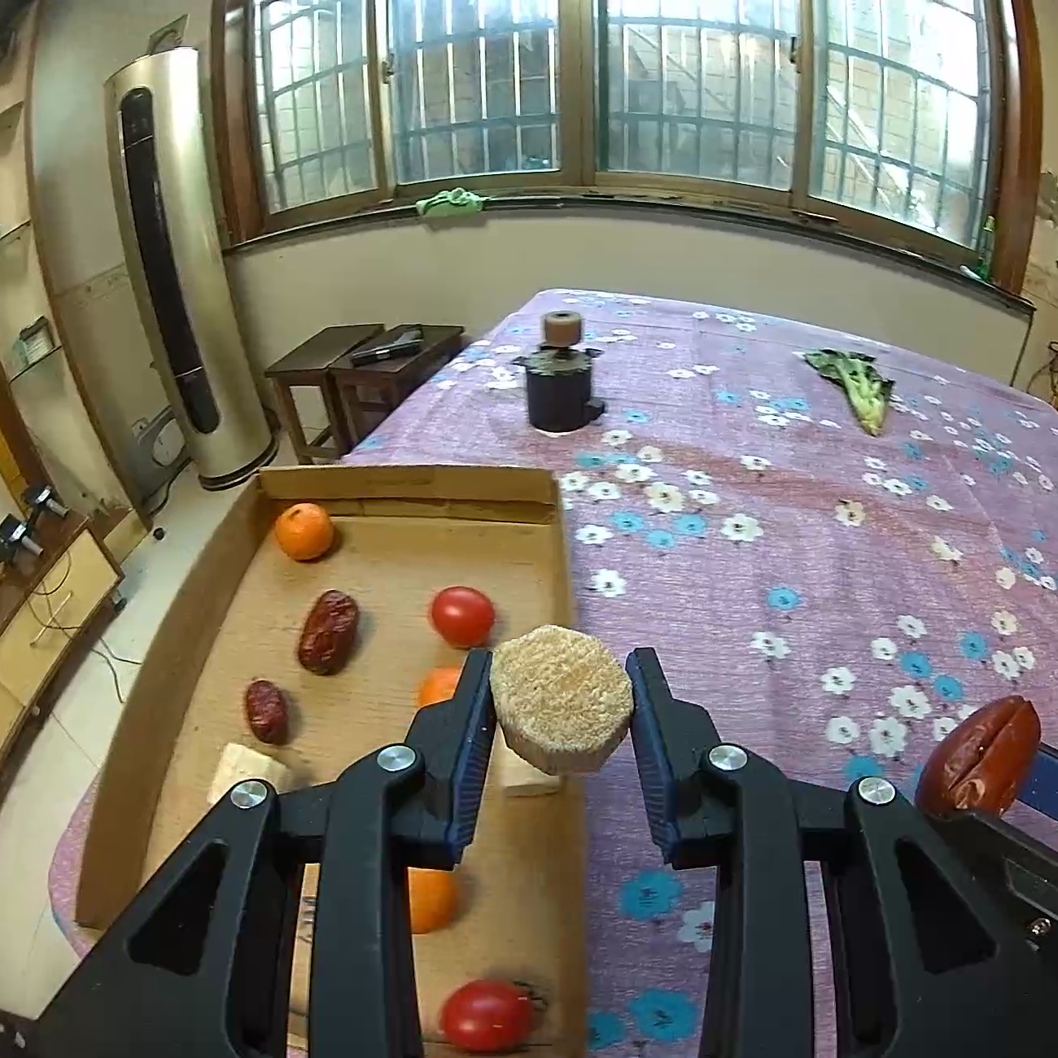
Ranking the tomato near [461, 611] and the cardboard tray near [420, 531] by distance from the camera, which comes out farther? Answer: The cardboard tray is further away.
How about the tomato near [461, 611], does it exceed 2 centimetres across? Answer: yep
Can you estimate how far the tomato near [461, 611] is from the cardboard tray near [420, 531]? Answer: Estimated: 9.4 centimetres.
